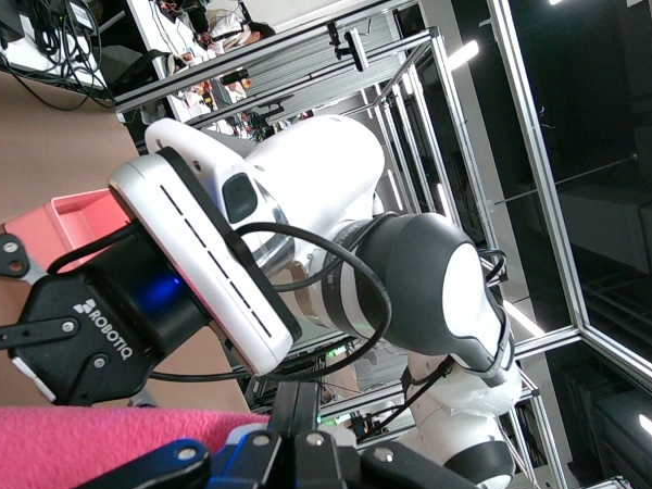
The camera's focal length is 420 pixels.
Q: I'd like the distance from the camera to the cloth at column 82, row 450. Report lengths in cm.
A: around 13.0 centimeters
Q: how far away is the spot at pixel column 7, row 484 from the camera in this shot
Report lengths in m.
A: around 0.122 meters
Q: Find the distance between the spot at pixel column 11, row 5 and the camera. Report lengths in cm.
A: around 91.9 centimeters
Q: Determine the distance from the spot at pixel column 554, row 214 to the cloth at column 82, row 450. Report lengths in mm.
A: around 1398 millimeters
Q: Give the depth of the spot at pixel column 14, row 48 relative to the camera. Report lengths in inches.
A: around 35.4 inches
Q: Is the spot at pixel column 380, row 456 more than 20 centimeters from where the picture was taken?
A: no
